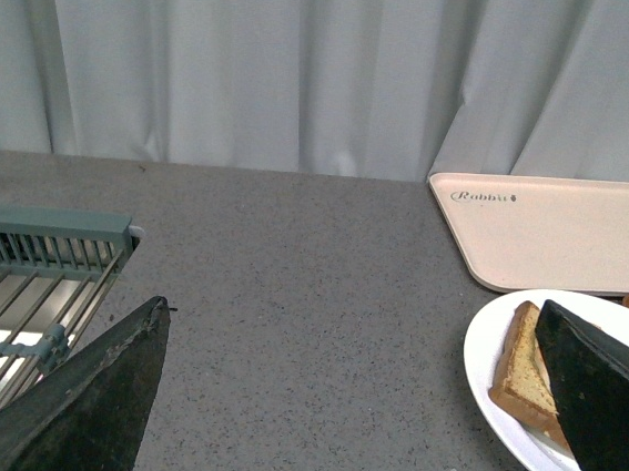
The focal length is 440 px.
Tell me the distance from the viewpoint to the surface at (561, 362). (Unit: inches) Around 3.5 inches.
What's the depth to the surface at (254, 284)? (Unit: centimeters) About 46.8 centimeters from the camera.
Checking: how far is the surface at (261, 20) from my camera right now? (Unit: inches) The camera is 22.4 inches from the surface at (261, 20).
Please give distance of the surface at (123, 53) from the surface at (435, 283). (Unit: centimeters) Roughly 51.7 centimeters.
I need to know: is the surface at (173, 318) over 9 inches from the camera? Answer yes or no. yes
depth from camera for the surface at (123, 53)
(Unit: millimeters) The depth is 608 millimeters.
